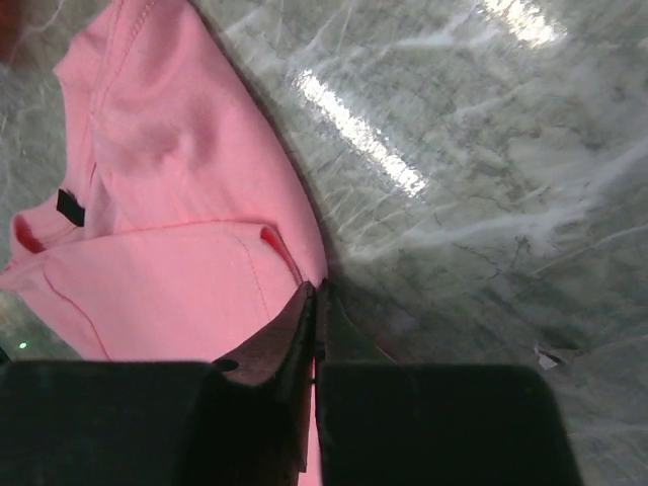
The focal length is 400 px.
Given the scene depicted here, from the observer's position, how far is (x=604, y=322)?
107mm

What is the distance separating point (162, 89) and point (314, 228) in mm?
76

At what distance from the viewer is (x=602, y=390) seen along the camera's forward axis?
4.44 inches

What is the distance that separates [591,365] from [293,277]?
9.8cm

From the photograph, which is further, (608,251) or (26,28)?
(26,28)

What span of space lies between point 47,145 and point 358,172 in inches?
7.72

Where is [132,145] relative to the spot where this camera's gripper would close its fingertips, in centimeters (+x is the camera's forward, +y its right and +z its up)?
(1.1, -7.5, 5.7)

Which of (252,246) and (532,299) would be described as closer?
(532,299)

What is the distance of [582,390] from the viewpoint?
115 mm

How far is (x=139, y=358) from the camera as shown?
0.235 m

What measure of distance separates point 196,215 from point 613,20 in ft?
0.481

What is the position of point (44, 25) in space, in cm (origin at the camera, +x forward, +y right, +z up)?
(18.7, -13.7, 10.2)

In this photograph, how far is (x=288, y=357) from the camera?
80 mm

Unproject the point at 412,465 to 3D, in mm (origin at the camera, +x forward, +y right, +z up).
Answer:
(29, 6, -16)

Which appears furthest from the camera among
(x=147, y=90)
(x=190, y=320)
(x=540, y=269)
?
(x=190, y=320)

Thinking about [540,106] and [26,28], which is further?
[26,28]

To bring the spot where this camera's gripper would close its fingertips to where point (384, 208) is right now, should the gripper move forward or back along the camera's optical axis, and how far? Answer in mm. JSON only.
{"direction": "back", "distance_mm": 21}

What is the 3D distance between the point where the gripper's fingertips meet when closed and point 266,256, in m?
0.023

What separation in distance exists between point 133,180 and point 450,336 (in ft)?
0.484

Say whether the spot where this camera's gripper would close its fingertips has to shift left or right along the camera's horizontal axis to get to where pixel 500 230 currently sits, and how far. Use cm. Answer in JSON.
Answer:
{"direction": "right", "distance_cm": 5.3}

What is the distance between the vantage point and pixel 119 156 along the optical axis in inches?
6.63

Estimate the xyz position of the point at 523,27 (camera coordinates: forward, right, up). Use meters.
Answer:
(0.094, 0.046, 0.051)

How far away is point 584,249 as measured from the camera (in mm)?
103

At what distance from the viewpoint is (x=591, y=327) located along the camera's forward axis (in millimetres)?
109

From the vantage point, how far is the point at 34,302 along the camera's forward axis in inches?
10.34

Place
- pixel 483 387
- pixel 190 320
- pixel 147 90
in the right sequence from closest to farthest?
pixel 483 387 < pixel 147 90 < pixel 190 320

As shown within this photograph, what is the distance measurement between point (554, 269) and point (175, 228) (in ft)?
0.477
